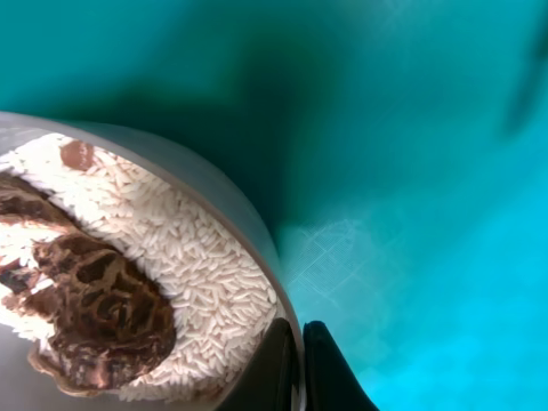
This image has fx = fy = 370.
depth of point x=96, y=359
Seen from the camera, point x=96, y=359 lies at a depth of 10.5 cm.
Give me the depth of point x=466, y=218.
Point x=466, y=218 sits 11.5 cm from the camera.
Depth to point x=481, y=268, please.
The range from the camera to point x=481, y=268 is 12.2 cm.
